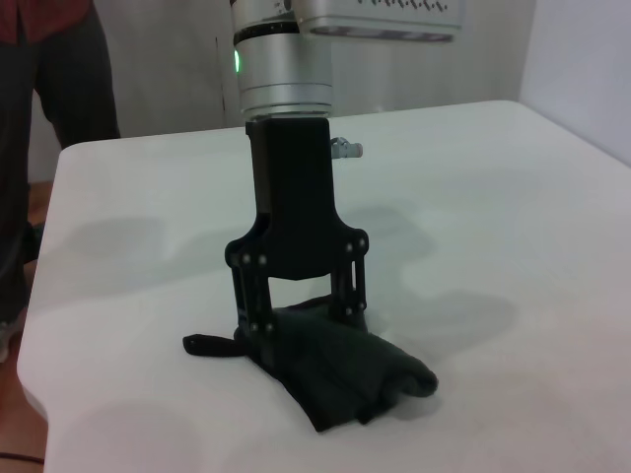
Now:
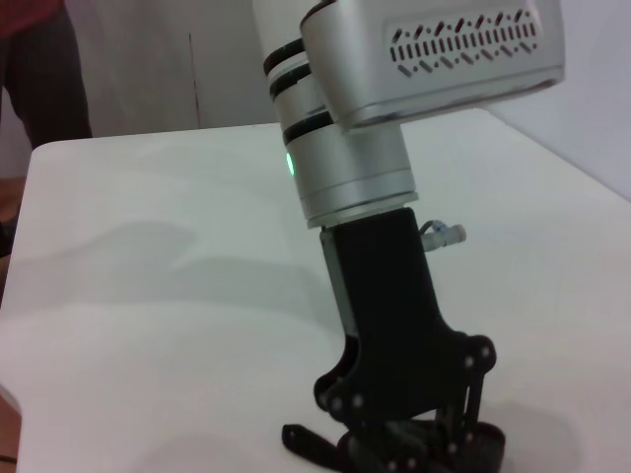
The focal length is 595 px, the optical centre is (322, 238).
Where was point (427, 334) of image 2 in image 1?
moved
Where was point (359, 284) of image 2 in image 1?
moved
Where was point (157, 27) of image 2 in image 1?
[184, 29]
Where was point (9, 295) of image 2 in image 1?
[35, 295]
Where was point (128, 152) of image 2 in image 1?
[155, 151]
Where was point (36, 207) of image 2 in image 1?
[63, 207]
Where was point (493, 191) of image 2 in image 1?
[531, 186]
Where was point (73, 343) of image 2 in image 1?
[98, 344]
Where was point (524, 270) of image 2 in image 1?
[566, 268]
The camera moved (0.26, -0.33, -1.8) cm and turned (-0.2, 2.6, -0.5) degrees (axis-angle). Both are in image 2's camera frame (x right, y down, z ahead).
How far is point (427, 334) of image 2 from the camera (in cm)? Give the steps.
Match in image 1: it moved, so can't triangulate
Estimated depth ~ 25.6 cm
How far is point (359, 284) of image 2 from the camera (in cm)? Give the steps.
Match in image 1: it moved, so can't triangulate
Estimated depth ~ 25.3 cm
